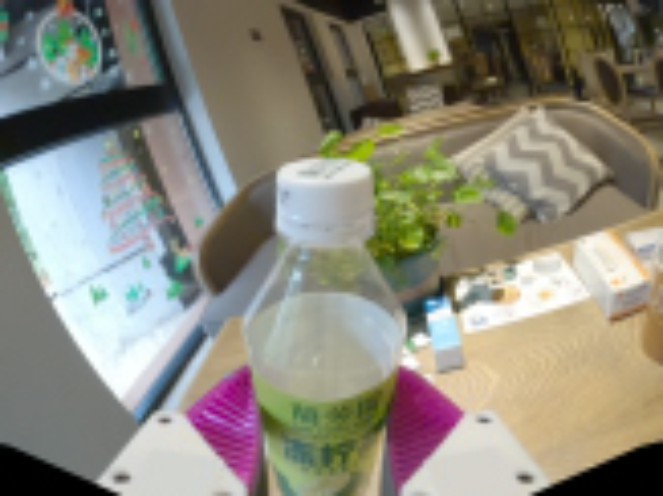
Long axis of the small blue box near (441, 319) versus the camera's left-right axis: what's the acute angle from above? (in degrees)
86
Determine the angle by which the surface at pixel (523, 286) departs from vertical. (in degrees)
88
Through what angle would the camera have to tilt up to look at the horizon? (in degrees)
22
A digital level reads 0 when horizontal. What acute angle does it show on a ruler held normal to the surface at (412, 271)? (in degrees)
10
